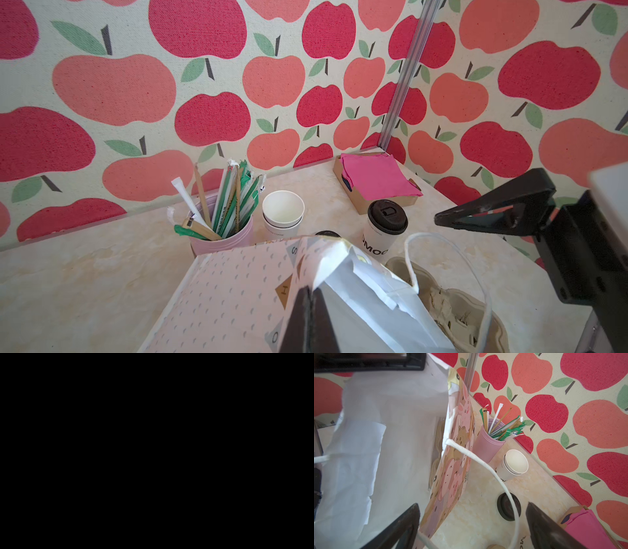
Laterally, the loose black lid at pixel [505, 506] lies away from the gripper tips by 119 mm right.
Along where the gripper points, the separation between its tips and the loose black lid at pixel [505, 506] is 192 mm.
